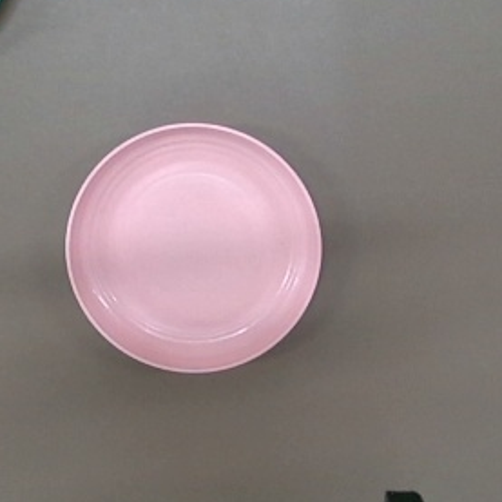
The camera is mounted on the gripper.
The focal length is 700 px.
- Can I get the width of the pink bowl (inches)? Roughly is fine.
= 8
